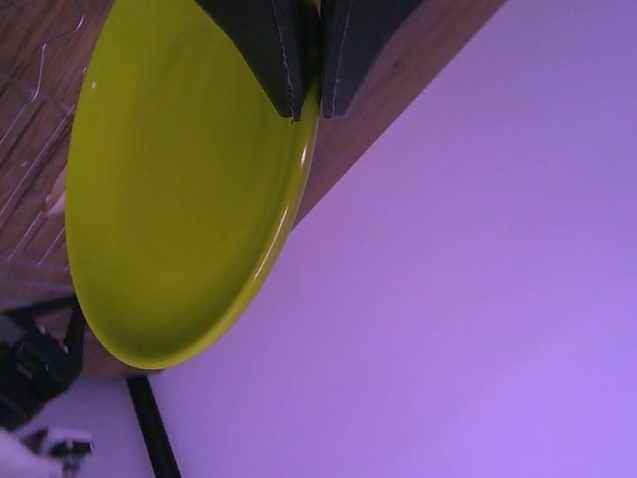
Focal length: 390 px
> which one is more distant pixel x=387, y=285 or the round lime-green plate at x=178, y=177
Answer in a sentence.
I'd go with pixel x=387, y=285.
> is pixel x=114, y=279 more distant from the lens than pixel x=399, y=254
nope
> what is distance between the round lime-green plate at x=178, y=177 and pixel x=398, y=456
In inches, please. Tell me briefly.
Straight line: 20.3 in.
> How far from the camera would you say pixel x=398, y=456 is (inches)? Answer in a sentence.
That's 20.4 in.
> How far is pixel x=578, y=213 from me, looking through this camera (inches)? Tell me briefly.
Somewhere near 19.1 in.
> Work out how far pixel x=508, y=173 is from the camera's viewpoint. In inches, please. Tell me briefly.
21.4 in, roughly.
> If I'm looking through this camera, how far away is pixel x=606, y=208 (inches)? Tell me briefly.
Estimated at 18.5 in.
